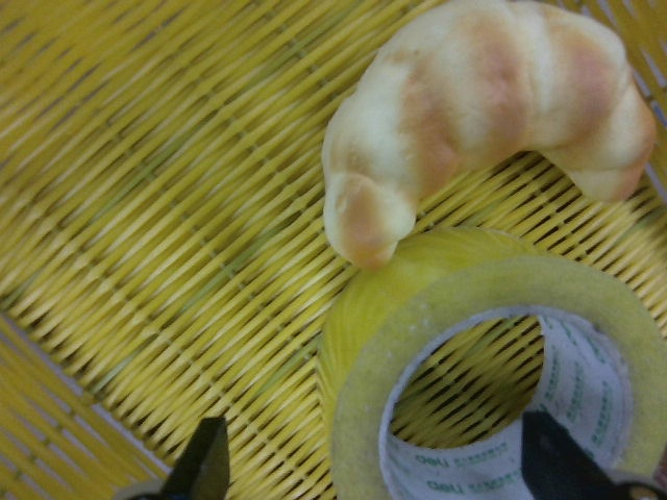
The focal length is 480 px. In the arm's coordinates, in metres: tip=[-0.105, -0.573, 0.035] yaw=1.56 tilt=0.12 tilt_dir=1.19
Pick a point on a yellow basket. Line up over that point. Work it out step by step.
Yellow basket: at (172, 273)
Spot straight below the gripper: (371, 425)
Error right in the image: about -0.067 m
Error up in the image: about 0.049 m
Image right, in the arm's axes = (cos(yaw), sin(yaw)) = (cos(1.56), sin(1.56)) = (0.011, 1.000)
Image up, in the arm's axes = (-sin(yaw), cos(yaw)) = (-1.000, 0.011)
Move = error right * image right + error up * image up = -0.067 * (0.011, 1.000) + 0.049 * (-1.000, 0.011) = (-0.050, -0.066) m
Target = tip + move = (-0.105, -0.573) + (-0.050, -0.066) = (-0.155, -0.639) m
Distance to move = sqrt((-0.050)^2 + (-0.066)^2) = 0.083 m
Already lined up (within 0.02 m)? 0.083 >= 0.02, so no
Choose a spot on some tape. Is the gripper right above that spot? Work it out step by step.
Tape: at (450, 281)
Spot straight below the gripper: (371, 425)
Error right in the image: about 0.019 m
Error up in the image: about 0.052 m
Image right, in the arm's axes = (cos(yaw), sin(yaw)) = (cos(1.56), sin(1.56)) = (0.011, 1.000)
Image up, in the arm's axes = (-sin(yaw), cos(yaw)) = (-1.000, 0.011)
Move = error right * image right + error up * image up = 0.019 * (0.011, 1.000) + 0.052 * (-1.000, 0.011) = (-0.052, 0.020) m
Target = tip + move = (-0.105, -0.573) + (-0.052, 0.020) = (-0.157, -0.553) m
Distance to move = sqrt((-0.052)^2 + 0.020^2) = 0.056 m
Lined up (within 0.02 m)? 0.056 >= 0.02, so no
